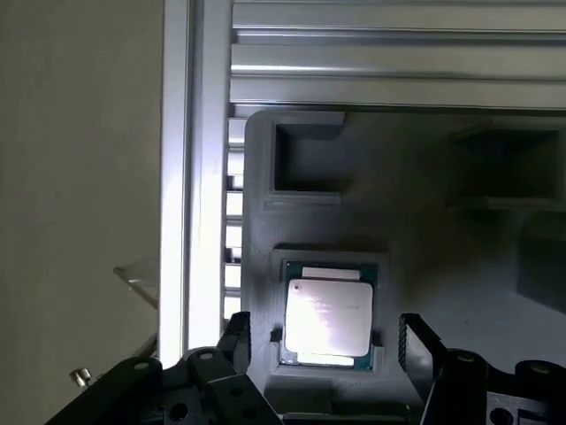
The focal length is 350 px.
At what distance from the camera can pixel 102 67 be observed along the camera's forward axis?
3.362 feet

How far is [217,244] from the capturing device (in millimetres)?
192

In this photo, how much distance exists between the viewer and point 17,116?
1.044m

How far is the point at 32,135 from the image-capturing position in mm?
1043

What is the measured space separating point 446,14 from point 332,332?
17.4 cm

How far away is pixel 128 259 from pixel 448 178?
1027mm

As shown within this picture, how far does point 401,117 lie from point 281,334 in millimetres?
128

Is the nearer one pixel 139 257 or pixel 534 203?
pixel 534 203

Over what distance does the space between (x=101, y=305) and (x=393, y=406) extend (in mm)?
1067

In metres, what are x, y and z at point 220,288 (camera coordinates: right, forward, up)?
(-0.034, 0.193, -0.040)

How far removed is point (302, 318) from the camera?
17.0cm

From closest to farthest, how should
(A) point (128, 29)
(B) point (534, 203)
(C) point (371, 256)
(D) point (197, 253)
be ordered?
(B) point (534, 203)
(C) point (371, 256)
(D) point (197, 253)
(A) point (128, 29)

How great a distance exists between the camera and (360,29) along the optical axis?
0.600ft

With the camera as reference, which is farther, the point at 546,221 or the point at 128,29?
the point at 128,29

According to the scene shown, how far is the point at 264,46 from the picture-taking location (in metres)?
0.186

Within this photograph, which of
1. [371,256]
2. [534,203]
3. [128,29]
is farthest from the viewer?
[128,29]

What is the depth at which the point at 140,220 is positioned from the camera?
3.384 feet

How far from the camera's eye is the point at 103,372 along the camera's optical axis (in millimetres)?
1054

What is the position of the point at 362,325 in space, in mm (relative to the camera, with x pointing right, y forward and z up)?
(39, 169, -53)

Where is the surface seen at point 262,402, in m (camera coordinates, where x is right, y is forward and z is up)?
(-0.004, 0.074, -0.040)

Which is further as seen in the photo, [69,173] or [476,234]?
[69,173]

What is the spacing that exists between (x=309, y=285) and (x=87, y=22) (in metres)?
1.203

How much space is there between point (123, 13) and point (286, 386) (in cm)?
117.6
